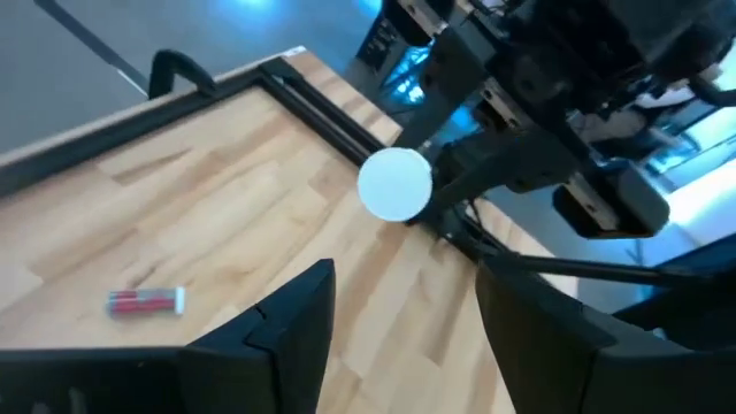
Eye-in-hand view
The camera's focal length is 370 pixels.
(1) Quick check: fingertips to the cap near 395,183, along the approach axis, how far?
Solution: about 28 millimeters
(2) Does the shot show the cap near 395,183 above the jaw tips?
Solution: yes
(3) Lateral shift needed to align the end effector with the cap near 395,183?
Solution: left by 2 millimeters
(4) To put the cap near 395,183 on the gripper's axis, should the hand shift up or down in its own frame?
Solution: up
